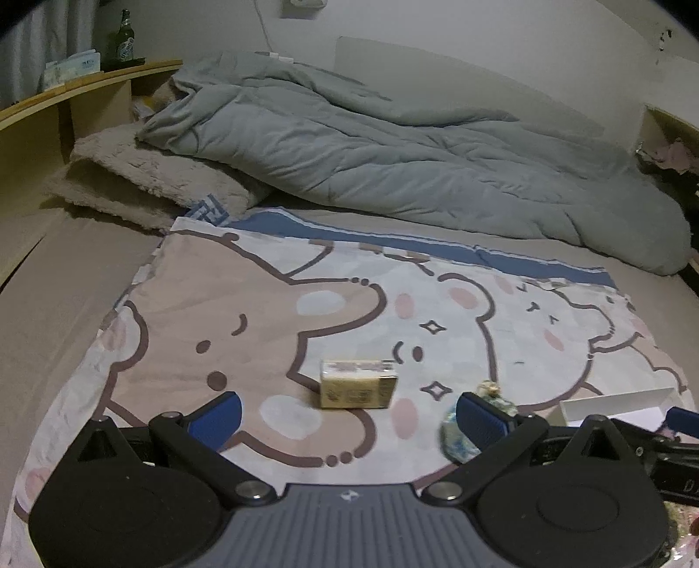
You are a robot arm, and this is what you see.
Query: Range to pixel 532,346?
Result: Pixel 532,346 lies at roughly 43.5 cm from the camera.
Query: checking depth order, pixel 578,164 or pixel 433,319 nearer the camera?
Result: Between pixel 433,319 and pixel 578,164, the nearer to the camera turns out to be pixel 433,319.
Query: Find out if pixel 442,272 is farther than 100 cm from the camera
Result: no
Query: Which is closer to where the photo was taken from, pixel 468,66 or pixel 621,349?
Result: Between pixel 468,66 and pixel 621,349, the one more in the foreground is pixel 621,349.
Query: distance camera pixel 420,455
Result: The distance between the camera and pixel 420,455 comes out to 30.0 cm.
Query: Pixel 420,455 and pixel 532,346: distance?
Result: A string stretched from pixel 420,455 to pixel 532,346 would measure 26.4 cm.
